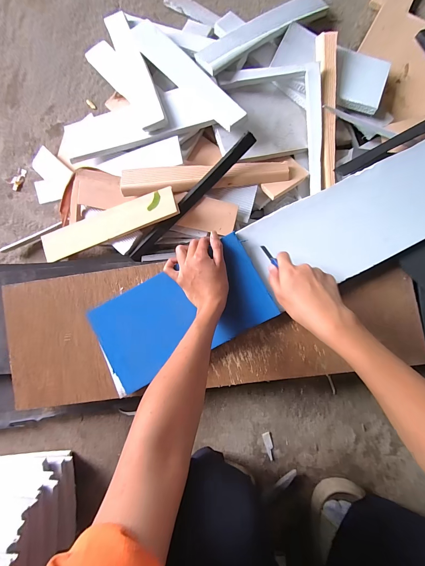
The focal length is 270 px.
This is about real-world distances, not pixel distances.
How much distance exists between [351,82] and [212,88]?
0.830ft

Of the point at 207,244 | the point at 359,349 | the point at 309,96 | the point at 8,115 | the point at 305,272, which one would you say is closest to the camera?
the point at 359,349

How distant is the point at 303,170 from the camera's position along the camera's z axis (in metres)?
0.464

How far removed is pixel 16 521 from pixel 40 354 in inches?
9.20

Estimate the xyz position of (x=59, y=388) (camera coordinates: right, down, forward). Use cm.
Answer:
(-26.8, 18.6, 46.8)

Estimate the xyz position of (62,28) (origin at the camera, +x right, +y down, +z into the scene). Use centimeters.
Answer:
(-31.3, -53.2, 55.7)

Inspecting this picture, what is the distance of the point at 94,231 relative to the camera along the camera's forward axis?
1.629 feet

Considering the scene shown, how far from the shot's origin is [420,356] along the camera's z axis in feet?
1.384

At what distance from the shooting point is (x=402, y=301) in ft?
1.417

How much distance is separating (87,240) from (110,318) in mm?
167

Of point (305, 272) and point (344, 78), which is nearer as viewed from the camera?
point (305, 272)

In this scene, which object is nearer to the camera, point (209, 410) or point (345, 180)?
point (345, 180)

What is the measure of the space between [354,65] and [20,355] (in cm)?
79.6

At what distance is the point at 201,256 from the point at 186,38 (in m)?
0.415

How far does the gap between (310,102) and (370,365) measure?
1.420 feet

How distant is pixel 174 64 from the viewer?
0.479 meters

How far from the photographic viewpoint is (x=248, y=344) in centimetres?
45.4

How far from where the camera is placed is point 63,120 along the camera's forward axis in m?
0.558

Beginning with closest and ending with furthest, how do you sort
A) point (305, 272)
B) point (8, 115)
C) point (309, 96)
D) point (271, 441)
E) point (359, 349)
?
point (359, 349) < point (305, 272) < point (309, 96) < point (271, 441) < point (8, 115)

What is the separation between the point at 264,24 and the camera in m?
0.496

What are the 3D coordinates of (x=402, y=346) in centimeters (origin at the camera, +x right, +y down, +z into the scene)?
(30.5, 10.2, 42.7)

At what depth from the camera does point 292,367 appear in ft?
1.468

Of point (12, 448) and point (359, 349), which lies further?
point (12, 448)
